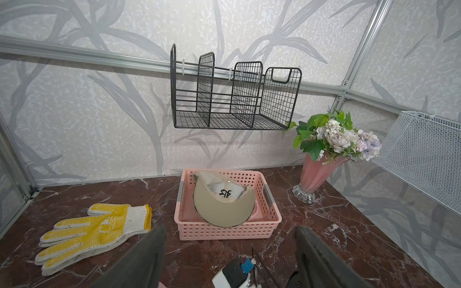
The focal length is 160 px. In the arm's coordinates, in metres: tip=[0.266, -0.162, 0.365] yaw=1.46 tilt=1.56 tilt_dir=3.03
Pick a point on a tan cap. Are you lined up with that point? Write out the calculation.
Tan cap: at (224, 212)
Where the gripper would land, going straight down: below the picture
Error right in the picture ~ 0.033 m
Error up in the picture ~ 0.236 m
Picture right, in the arm's axes = (cos(yaw), sin(yaw)) = (cos(1.46), sin(1.46)) = (0.111, 0.994)
Picture up, in the arm's axes = (-sin(yaw), cos(yaw)) = (-0.994, 0.111)
Move = error right * picture right + error up * picture up = 0.033 * (0.111, 0.994) + 0.236 * (-0.994, 0.111) = (-0.231, 0.059) m
New position = tip + move = (0.266, -0.162) + (-0.231, 0.059) = (0.035, -0.103) m
Distance to move = sqrt((-0.231)**2 + 0.059**2) = 0.238 m
Lined up (within 0.02 m)? 0.238 >= 0.02, so no
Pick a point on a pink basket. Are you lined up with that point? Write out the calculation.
Pink basket: at (194, 229)
Where the gripper would land, going straight down: below the picture
Error right in the picture ~ -0.038 m
Error up in the picture ~ 0.219 m
Picture right, in the arm's axes = (cos(yaw), sin(yaw)) = (cos(1.46), sin(1.46)) = (0.111, 0.994)
Picture up, in the arm's axes = (-sin(yaw), cos(yaw)) = (-0.994, 0.111)
Move = error right * picture right + error up * picture up = -0.038 * (0.111, 0.994) + 0.219 * (-0.994, 0.111) = (-0.222, -0.013) m
New position = tip + move = (0.266, -0.162) + (-0.222, -0.013) = (0.044, -0.175) m
Distance to move = sqrt((-0.222)**2 + (-0.013)**2) = 0.222 m
Lined up (within 0.02 m)? 0.222 >= 0.02, so no
